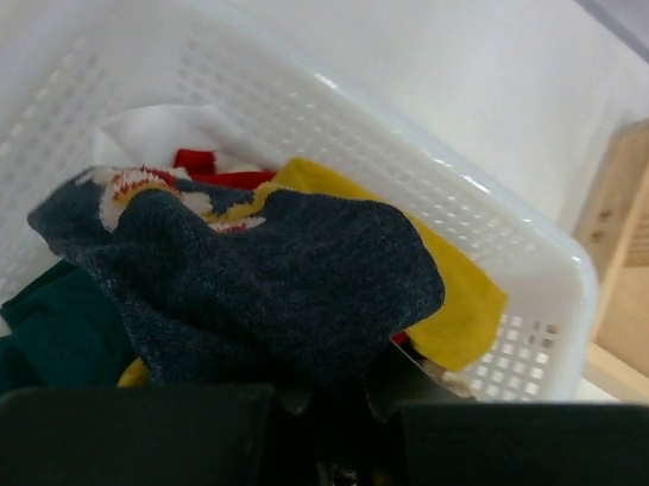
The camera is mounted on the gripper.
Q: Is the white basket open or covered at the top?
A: The white basket is open at the top.
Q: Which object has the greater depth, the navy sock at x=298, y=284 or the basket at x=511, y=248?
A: The basket.
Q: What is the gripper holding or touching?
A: A dark blue sock-like cloth item
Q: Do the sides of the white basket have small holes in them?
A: Yes, the sides of the basket have many small holes.
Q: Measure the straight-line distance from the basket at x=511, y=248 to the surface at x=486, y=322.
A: 5.4 centimetres.
